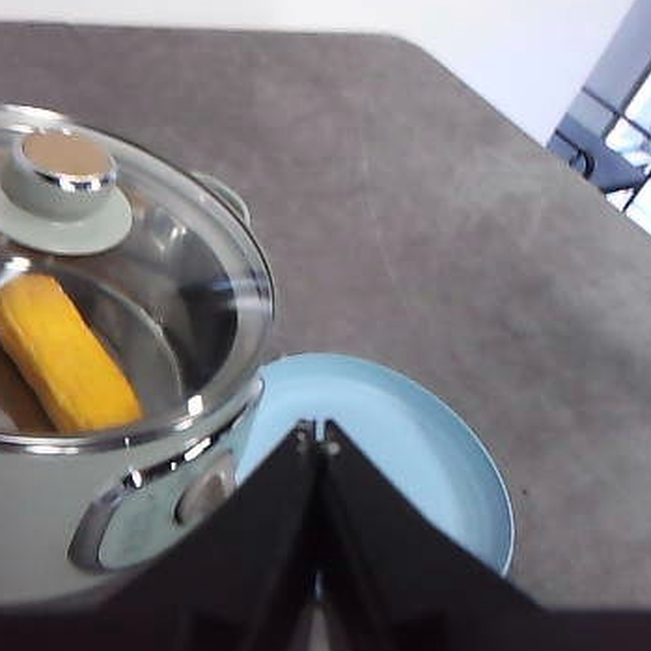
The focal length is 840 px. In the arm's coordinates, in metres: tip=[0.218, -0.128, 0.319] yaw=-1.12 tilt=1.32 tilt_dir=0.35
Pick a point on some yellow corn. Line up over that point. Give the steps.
Yellow corn: pixel (64, 349)
Spot straight below the gripper: below the image
Gap right in the image ≈ -0.057 m
Gap up in the image ≈ 0.236 m
Image right, in the arm's axes = (cos(yaw), sin(yaw)) = (cos(-1.12), sin(-1.12)) = (0.436, -0.900)
Image up, in the arm's axes = (-sin(yaw), cos(yaw)) = (0.900, 0.436)
Move = gap right * image right + gap up * image up = -0.057 * (0.436, -0.900) + 0.236 * (0.900, 0.436) = (0.188, 0.154) m
New position = tip + move = (0.218, -0.128) + (0.188, 0.154) = (0.406, 0.026) m
Distance to move = sqrt(0.188^2 + 0.154^2) = 0.243 m
Lined up to begin with (within 0.02 m)? 0.243 >= 0.02, so no
